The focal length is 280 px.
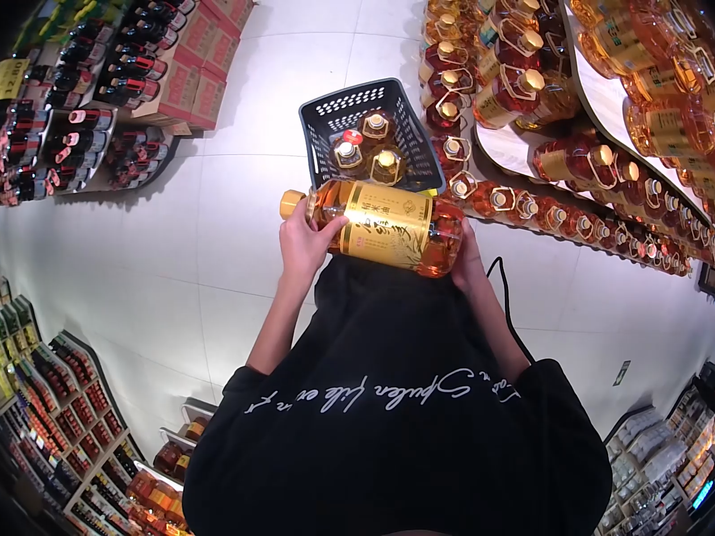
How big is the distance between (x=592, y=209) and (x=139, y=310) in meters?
3.126

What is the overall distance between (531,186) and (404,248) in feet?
3.643

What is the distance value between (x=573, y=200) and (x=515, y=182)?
38.9cm

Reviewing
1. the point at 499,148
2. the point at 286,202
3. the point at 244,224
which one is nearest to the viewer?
the point at 286,202

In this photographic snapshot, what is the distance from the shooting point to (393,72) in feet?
3.989

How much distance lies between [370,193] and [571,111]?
74.6cm

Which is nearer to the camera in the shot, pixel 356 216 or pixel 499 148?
pixel 356 216

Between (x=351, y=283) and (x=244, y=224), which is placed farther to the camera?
(x=244, y=224)

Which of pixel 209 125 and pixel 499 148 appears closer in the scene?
pixel 499 148

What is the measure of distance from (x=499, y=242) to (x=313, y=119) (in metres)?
1.129

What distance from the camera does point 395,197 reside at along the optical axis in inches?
17.96

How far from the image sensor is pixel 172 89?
2.931 feet

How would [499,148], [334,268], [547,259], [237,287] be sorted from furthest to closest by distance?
[237,287], [547,259], [499,148], [334,268]

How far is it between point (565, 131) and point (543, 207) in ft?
1.509

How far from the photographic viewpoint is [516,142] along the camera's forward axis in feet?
2.646

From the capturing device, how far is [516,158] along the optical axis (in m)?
0.818

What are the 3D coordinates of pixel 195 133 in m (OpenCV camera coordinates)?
(-0.997, -0.821, 1.337)

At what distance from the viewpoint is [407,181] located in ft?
4.176

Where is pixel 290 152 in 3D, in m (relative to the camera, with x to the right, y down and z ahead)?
(-0.433, -0.742, 1.647)

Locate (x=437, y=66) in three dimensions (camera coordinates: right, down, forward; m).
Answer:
(0.339, -0.880, 0.936)

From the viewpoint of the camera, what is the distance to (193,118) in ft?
3.740

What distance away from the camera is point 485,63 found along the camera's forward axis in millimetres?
643

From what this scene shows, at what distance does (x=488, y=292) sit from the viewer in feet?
1.514
